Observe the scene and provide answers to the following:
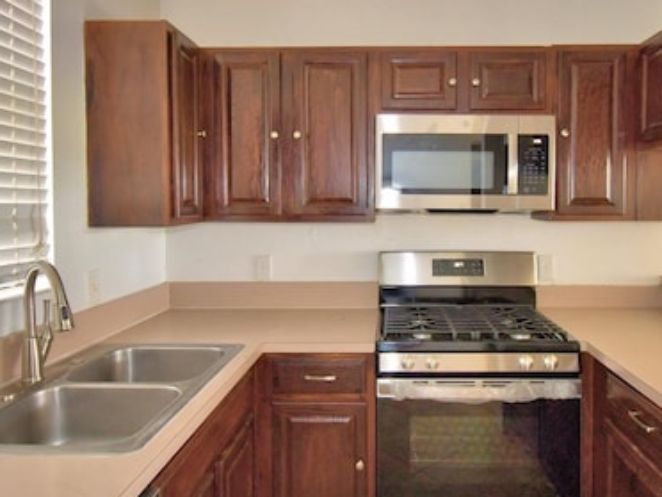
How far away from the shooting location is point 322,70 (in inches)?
84.3

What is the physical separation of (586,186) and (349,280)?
1196 millimetres

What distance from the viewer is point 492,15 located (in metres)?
2.29

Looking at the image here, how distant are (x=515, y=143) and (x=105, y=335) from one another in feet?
5.95

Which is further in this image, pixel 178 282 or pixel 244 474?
pixel 178 282

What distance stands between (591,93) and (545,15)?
55cm

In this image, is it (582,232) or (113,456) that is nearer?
(113,456)

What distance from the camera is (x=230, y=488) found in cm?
170

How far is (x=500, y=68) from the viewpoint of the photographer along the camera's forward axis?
204 cm

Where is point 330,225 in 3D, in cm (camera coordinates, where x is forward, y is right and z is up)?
(248, 1, 12)

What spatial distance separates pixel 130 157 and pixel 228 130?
0.49 metres

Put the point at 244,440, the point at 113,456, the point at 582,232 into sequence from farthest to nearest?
the point at 582,232, the point at 244,440, the point at 113,456

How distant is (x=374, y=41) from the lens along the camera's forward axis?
2375 mm

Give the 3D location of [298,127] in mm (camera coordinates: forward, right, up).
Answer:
(2177, -134, 540)

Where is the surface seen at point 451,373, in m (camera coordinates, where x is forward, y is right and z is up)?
(1.84, 0.46, -0.46)

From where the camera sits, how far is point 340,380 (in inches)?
76.4

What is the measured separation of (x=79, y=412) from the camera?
1553 millimetres

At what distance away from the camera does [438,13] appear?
2.32 m

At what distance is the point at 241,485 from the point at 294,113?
4.82 ft

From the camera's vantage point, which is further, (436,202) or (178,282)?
(178,282)

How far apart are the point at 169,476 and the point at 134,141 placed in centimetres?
115

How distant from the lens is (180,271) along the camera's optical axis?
257 centimetres

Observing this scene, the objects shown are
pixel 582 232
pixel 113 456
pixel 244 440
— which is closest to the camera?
pixel 113 456
